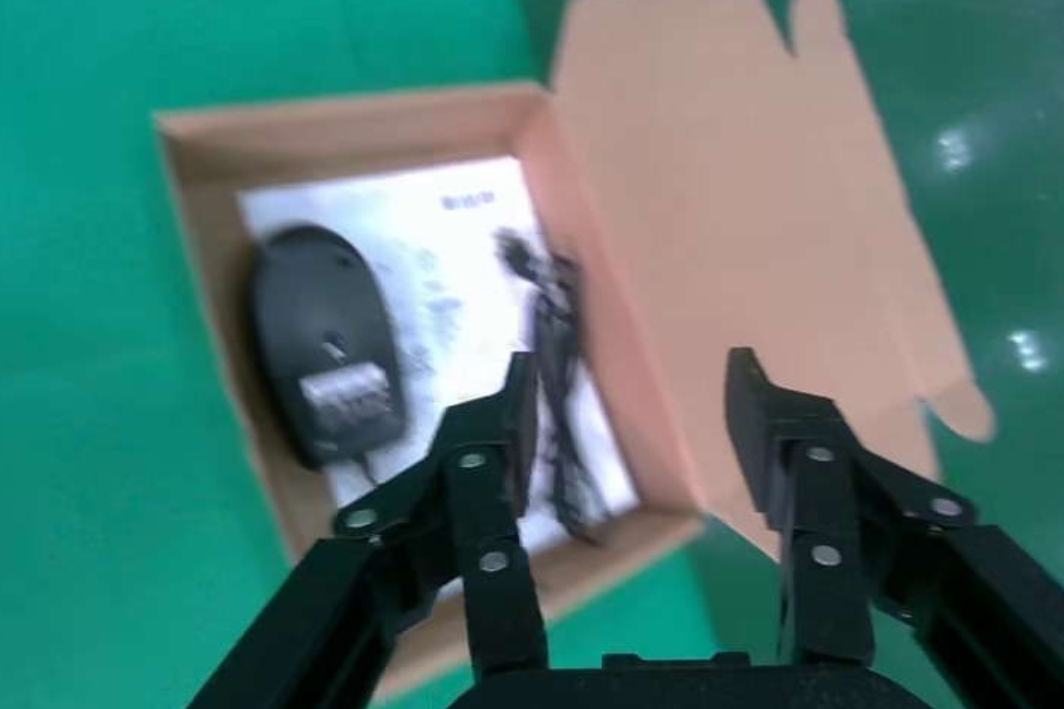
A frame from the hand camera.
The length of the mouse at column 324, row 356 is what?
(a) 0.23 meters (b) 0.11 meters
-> b
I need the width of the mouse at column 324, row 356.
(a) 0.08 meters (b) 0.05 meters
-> b
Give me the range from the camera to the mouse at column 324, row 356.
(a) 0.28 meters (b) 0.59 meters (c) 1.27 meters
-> a
